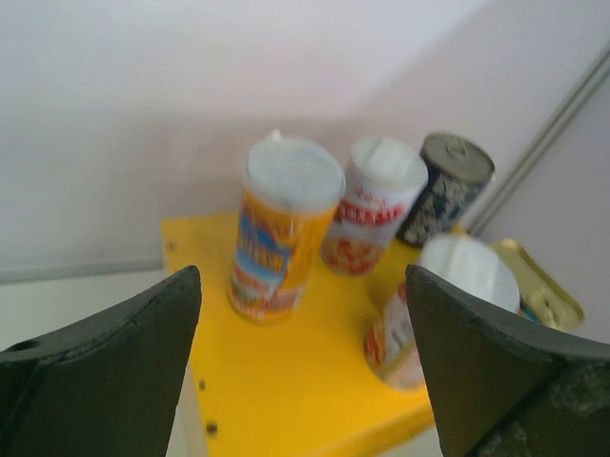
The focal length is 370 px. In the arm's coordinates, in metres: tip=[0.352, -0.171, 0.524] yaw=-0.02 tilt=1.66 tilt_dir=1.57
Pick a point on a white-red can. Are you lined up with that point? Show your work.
White-red can: at (386, 173)
Spot straight below the gripper: (253, 416)
Offset right in the picture: about 0.076 m
Offset up in the picture: about 0.148 m
Picture right, in the arm's axes = (cos(yaw), sin(yaw)) = (cos(-0.02), sin(-0.02)) = (1.000, -0.020)
Picture up, in the arm's axes = (-sin(yaw), cos(yaw)) = (0.020, 1.000)
Move = offset right * picture right + offset up * picture up = 0.076 * (1.000, -0.020) + 0.148 * (0.020, 1.000) = (0.079, 0.146) m
Target = tip + move = (0.352, -0.171) + (0.079, 0.146) = (0.431, -0.025) m
Distance to move = sqrt(0.079^2 + 0.146^2) = 0.166 m
Lined up (within 0.02 m)? 0.166 >= 0.02, so no
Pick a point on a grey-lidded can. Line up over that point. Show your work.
Grey-lidded can: at (460, 168)
Spot straight below the gripper: (253, 416)
Offset right in the picture: about 0.167 m
Offset up in the picture: about 0.201 m
Picture right, in the arm's axes = (cos(yaw), sin(yaw)) = (cos(-0.02), sin(-0.02)) = (1.000, -0.020)
Picture up, in the arm's axes = (-sin(yaw), cos(yaw)) = (0.020, 1.000)
Move = offset right * picture right + offset up * picture up = 0.167 * (1.000, -0.020) + 0.201 * (0.020, 1.000) = (0.171, 0.198) m
Target = tip + move = (0.352, -0.171) + (0.171, 0.198) = (0.523, 0.027) m
Distance to move = sqrt(0.171^2 + 0.198^2) = 0.262 m
Lined up already (within 0.02 m)? 0.262 >= 0.02, so no
